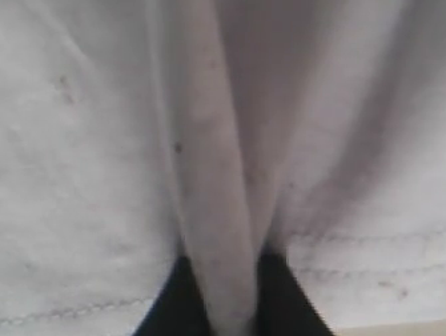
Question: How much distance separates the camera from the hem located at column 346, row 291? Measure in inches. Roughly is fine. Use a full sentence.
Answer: From where the picture was taken, the hem located at column 346, row 291 is about 5 inches away.

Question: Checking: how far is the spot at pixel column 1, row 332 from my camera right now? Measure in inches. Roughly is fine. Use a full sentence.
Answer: The camera sees the spot at pixel column 1, row 332 at a depth of 5 inches.

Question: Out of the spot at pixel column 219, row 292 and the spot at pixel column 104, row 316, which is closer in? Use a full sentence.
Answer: Between the spot at pixel column 219, row 292 and the spot at pixel column 104, row 316, the lens is nearest to the spot at pixel column 219, row 292.

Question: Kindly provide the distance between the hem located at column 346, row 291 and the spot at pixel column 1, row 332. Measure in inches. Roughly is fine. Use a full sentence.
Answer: The distance separating the hem located at column 346, row 291 and the spot at pixel column 1, row 332 is roughly 3 inches.

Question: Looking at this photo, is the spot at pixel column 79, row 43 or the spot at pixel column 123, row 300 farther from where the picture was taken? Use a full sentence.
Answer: From the camera's viewpoint, the farther of the spot at pixel column 79, row 43 and the spot at pixel column 123, row 300 is the spot at pixel column 123, row 300.

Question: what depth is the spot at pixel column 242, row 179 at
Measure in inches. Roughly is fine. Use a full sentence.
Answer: The camera is separated from the spot at pixel column 242, row 179 by 4 inches.

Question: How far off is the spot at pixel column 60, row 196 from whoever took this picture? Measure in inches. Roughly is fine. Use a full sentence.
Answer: Looking through the camera, the spot at pixel column 60, row 196 is about 5 inches away.

